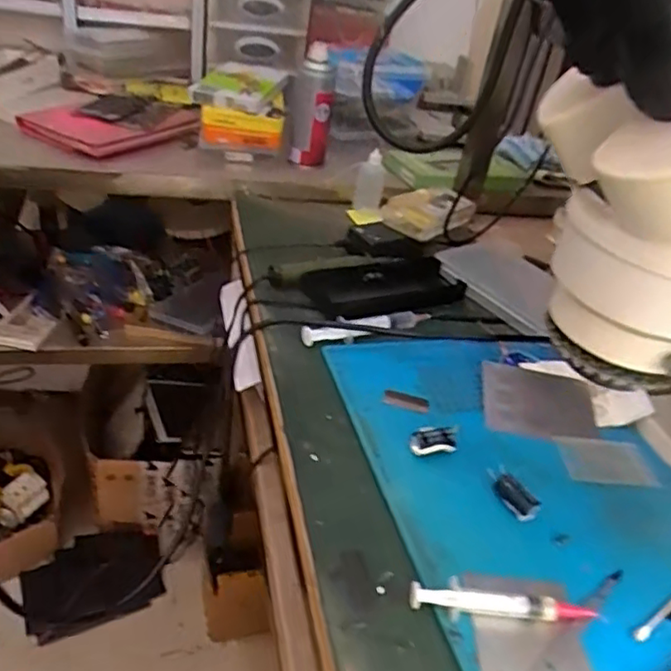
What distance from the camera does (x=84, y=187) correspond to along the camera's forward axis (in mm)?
788

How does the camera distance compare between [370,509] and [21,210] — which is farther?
[21,210]

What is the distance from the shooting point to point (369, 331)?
0.602 m

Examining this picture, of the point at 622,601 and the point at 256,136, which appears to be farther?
the point at 256,136

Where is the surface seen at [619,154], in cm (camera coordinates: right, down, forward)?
(12.7, -8.1, 28.3)

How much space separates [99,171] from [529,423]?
23.47 inches

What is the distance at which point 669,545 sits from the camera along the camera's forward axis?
446 millimetres

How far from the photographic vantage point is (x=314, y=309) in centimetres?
63.2

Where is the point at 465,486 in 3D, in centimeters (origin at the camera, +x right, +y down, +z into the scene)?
(9.6, 11.2, 46.9)

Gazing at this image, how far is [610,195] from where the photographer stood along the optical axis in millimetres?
293

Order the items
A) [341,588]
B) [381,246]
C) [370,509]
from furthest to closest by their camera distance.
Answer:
1. [381,246]
2. [370,509]
3. [341,588]

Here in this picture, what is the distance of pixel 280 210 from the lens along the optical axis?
80.5 cm

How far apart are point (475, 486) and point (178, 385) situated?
96.8cm

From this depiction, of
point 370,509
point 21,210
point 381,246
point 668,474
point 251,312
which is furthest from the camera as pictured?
point 21,210

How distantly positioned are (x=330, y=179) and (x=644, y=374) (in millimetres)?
526

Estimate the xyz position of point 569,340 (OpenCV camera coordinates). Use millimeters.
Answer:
(138, 3, 375)

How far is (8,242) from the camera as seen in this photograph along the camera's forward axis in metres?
1.034

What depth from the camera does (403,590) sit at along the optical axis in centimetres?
39.3

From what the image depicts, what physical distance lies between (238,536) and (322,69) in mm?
797

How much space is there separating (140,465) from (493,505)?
2.766 feet

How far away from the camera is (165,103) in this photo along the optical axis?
911mm

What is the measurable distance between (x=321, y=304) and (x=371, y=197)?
238mm
